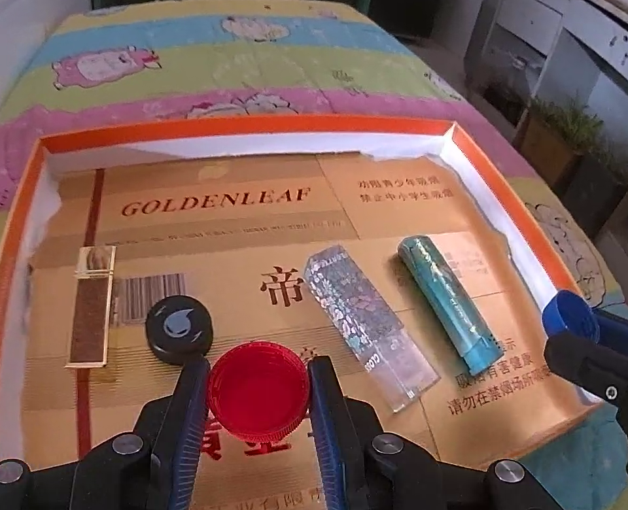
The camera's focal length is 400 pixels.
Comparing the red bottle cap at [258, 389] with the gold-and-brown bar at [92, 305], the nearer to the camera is the red bottle cap.
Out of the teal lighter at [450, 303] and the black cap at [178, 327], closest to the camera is the black cap.
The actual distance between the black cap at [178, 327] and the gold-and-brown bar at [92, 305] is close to 3.9 centimetres.
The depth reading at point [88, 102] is 29.8 centimetres.
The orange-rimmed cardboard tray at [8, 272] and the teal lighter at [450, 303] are 22.0 centimetres apart.
